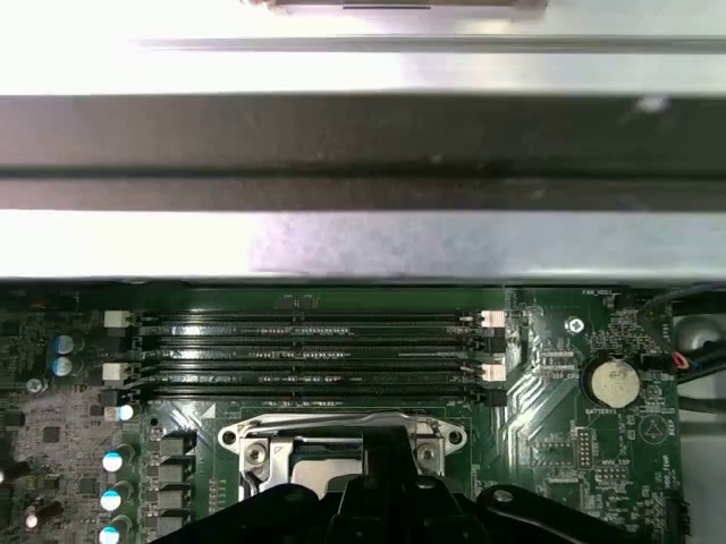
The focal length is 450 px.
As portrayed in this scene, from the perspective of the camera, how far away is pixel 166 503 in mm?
178

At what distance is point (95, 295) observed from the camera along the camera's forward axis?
192 millimetres

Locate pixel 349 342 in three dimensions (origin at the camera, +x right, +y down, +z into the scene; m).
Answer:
(-0.005, 0.028, 0.189)

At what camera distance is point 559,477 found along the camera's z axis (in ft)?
0.613

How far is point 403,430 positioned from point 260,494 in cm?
7.7

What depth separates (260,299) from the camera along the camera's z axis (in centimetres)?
19.1

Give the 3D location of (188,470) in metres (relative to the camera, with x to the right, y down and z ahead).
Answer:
(-0.071, 0.080, 0.184)

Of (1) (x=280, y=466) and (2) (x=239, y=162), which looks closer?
(2) (x=239, y=162)

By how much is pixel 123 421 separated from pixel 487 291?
163 millimetres

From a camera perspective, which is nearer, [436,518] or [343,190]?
[343,190]

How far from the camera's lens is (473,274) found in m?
0.044

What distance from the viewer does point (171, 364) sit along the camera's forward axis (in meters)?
0.187

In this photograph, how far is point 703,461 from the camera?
0.663ft

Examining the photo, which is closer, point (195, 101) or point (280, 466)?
point (195, 101)

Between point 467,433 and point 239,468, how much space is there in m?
0.096

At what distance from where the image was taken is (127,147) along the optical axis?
0.043m

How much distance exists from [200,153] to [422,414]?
165 mm

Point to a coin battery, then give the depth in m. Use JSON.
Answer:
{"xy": [614, 380], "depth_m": 0.185}
